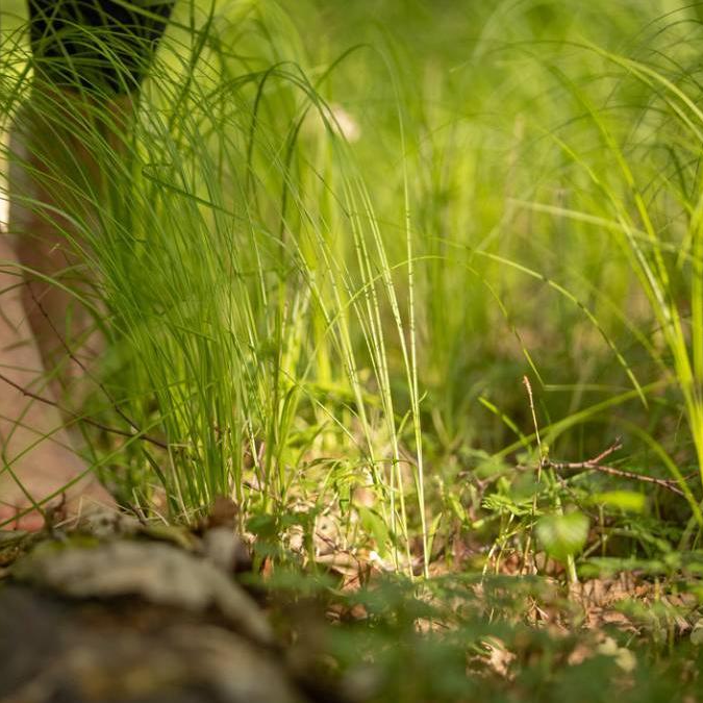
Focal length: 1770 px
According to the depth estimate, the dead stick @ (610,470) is four feet from the camera.
